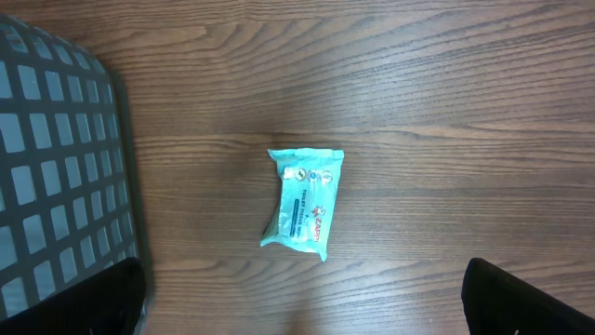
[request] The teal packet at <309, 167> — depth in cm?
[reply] 34.2 cm
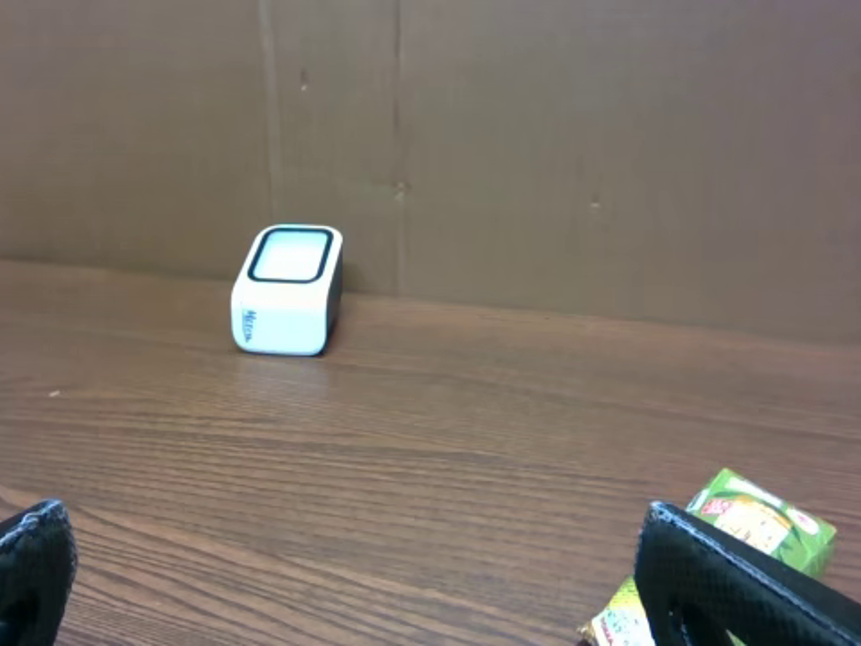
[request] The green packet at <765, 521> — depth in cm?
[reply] 27.6 cm
